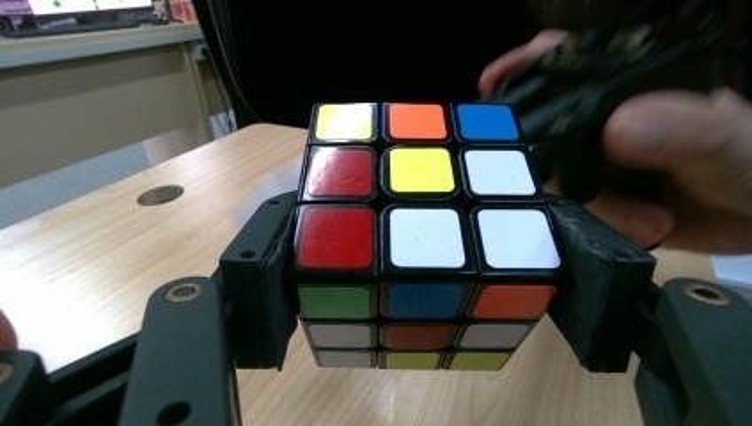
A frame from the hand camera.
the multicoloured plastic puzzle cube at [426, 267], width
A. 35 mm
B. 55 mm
B.
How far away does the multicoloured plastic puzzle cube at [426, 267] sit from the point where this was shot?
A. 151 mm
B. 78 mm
B.
